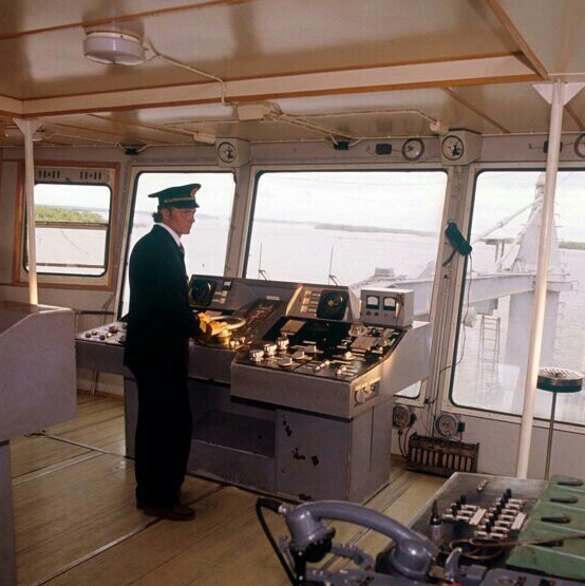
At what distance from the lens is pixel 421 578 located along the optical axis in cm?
121

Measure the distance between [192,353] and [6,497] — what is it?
1.84m

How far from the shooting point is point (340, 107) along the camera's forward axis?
3.83m

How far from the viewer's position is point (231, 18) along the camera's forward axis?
2486 mm

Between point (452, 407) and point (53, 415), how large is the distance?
304 centimetres

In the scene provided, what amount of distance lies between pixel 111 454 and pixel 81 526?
1191 mm

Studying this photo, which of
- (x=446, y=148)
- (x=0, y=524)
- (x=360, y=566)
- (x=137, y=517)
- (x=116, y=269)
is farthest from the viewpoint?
(x=116, y=269)

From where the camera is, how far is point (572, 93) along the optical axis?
2762mm

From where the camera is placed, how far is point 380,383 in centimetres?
364

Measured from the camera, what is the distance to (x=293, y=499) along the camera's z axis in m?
3.80

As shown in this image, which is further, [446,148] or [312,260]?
[312,260]

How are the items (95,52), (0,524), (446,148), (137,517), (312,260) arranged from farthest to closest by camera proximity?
(312,260) → (446,148) → (137,517) → (95,52) → (0,524)

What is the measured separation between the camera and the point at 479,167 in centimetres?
450

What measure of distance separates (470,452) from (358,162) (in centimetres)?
238

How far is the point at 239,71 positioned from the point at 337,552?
2.66 metres

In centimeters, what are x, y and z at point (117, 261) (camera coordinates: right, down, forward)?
(-171, -30, 637)

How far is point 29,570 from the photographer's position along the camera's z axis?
2991 millimetres

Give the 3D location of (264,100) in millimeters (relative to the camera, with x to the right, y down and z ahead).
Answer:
(-147, -1055, 3575)

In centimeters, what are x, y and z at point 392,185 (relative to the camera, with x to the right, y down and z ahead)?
(78, -84, 492)

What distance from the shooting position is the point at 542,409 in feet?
14.0

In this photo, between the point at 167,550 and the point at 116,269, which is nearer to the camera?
the point at 167,550

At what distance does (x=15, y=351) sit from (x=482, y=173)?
3457mm
